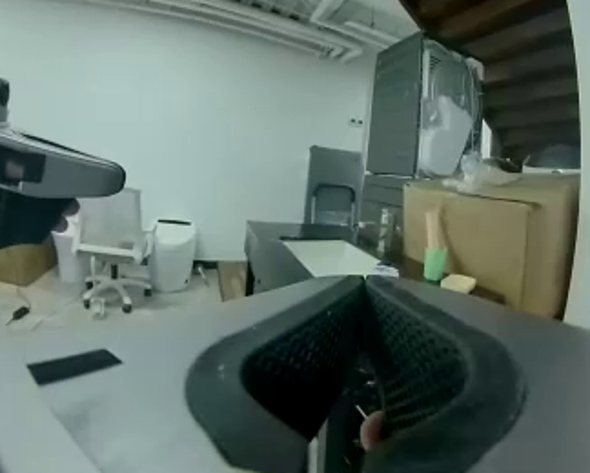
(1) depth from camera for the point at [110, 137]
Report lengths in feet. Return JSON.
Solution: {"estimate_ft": 8.0}
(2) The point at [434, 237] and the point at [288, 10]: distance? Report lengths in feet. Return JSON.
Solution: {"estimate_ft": 9.5}
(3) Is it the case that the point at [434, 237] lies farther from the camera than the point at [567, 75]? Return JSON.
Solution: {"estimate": false}
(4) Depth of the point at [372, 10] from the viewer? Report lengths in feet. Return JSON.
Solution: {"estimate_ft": 6.5}
